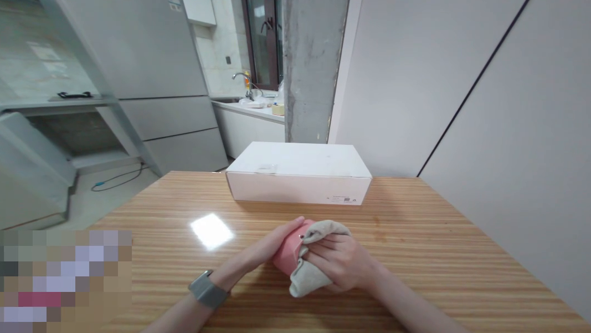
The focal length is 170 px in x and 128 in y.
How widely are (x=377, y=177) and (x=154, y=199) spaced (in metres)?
0.675

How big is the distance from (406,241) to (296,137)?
0.673 meters

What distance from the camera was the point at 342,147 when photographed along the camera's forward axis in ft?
1.807

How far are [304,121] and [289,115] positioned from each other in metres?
0.100

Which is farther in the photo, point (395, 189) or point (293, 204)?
point (395, 189)

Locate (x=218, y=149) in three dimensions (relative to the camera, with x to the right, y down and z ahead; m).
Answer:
(-0.737, -0.221, 1.700)

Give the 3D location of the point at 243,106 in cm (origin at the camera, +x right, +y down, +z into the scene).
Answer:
(-37.9, -57.3, 123.3)

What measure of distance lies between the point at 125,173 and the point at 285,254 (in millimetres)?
2436

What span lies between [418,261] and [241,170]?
43.3cm

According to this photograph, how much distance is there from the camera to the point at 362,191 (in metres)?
0.428

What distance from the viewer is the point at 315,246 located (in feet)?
0.894

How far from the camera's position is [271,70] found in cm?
173.7

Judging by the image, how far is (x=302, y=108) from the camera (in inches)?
28.50

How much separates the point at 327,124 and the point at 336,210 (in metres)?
0.434

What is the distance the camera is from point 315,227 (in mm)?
267

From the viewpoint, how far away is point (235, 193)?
475 mm

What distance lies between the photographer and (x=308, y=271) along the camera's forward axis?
0.776 feet

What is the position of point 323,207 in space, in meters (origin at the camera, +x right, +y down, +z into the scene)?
(0.076, 0.142, 0.471)

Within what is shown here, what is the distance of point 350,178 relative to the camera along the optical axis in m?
0.401
